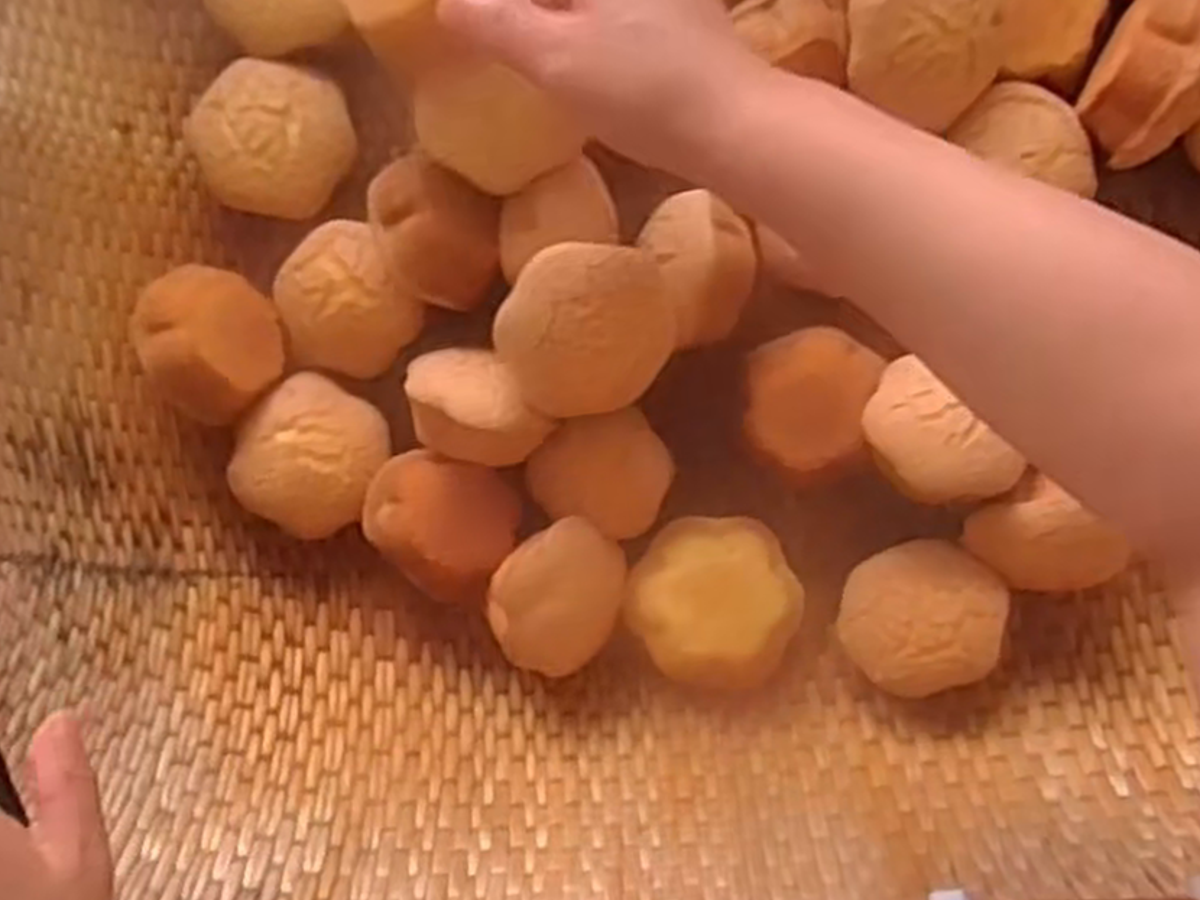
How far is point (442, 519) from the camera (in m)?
0.531
